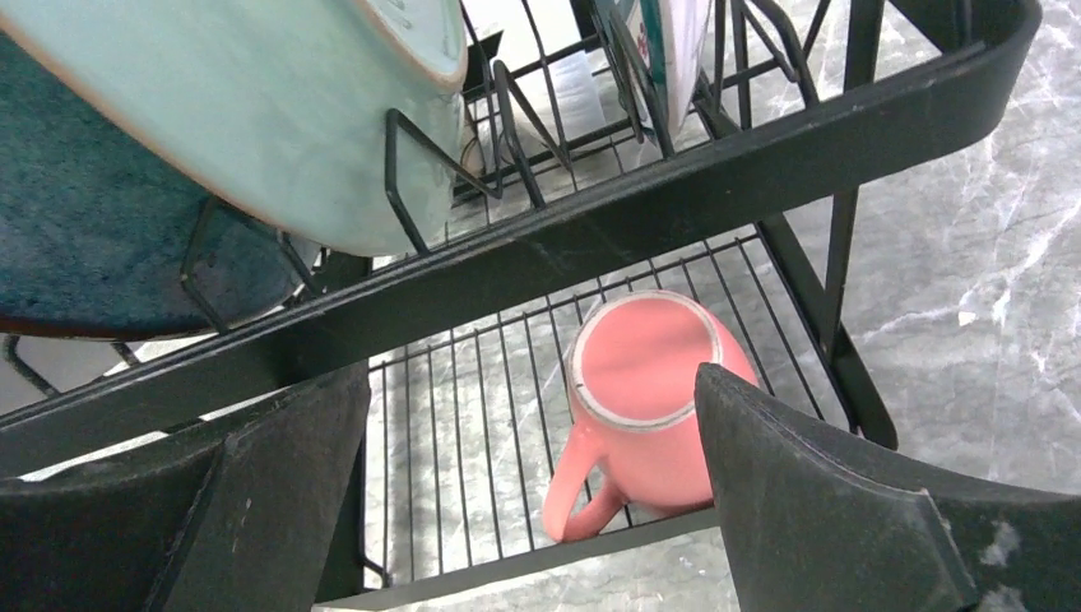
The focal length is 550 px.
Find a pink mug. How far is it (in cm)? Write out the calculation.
Pixel: (650, 334)
Opposite edges: (639, 504), (675, 293)
Apparent size = sqrt((675 - 639)**2 + (504 - 293)**2) = 214 px
Physical size ~ 8.9 cm
Depth = focal length * physical size / apparent size = 550 * 8.9 / 214 = 22.9 cm
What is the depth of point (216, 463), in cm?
8.3
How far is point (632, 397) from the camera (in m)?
0.20
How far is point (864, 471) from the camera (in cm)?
7.5
